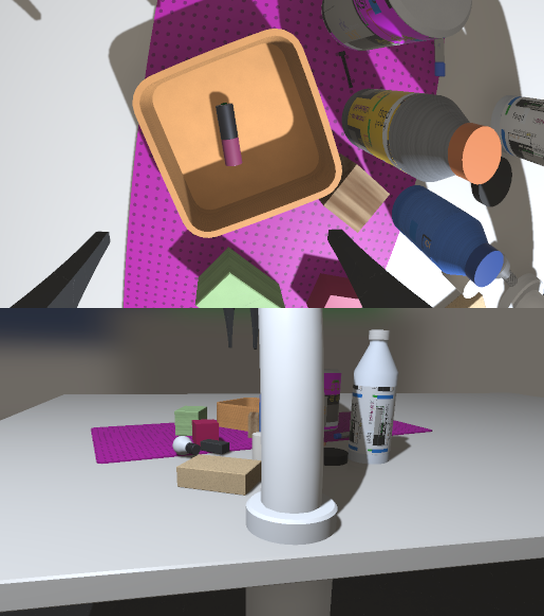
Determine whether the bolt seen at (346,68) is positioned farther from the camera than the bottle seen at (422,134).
Yes.
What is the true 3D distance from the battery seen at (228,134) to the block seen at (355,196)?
113 mm.
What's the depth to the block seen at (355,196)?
267 mm.
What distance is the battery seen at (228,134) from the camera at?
267 mm.
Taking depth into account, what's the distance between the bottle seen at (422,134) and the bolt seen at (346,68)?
120 mm.
